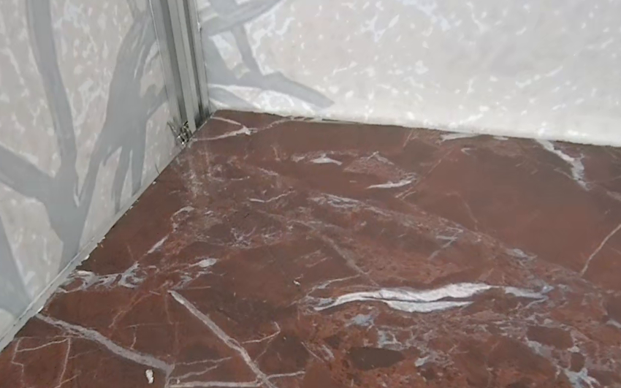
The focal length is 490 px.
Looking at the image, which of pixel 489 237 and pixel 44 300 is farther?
pixel 489 237

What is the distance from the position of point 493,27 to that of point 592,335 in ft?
0.817

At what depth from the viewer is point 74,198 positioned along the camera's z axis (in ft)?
1.310

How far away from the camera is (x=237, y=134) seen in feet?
1.509

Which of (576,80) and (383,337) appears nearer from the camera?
(383,337)

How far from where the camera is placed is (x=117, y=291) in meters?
0.300

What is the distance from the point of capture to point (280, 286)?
305mm

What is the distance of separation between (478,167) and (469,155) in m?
0.016

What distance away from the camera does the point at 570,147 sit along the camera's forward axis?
1.380 feet

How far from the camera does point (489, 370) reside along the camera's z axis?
0.849ft

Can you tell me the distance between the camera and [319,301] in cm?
29.5

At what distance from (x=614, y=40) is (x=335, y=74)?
0.204m

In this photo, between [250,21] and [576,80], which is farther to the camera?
[250,21]

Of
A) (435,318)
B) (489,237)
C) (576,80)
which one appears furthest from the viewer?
(576,80)

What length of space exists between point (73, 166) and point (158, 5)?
0.556ft

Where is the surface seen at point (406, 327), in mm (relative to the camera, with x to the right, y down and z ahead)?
(51, 70, 281)

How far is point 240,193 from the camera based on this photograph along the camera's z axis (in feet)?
1.263

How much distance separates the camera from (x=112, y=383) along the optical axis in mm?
244

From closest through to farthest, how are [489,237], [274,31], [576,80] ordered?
[489,237] < [576,80] < [274,31]

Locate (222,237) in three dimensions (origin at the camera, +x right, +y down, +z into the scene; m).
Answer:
(-0.064, 0.029, 0.344)

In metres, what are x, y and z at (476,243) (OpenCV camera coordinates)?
(0.100, 0.032, 0.336)

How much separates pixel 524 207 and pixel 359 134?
14.3cm

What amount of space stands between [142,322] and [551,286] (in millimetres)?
236
